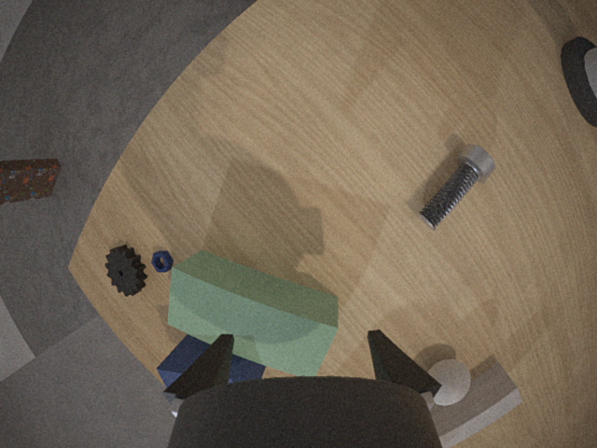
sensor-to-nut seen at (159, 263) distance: 18.9 centimetres
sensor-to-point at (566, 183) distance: 13.4 centimetres
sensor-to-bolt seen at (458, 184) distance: 13.4 centimetres
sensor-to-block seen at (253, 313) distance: 14.2 centimetres
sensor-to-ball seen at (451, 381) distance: 14.4 centimetres
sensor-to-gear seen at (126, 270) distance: 18.6 centimetres
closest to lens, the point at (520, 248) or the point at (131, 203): the point at (520, 248)
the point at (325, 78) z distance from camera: 15.1 centimetres
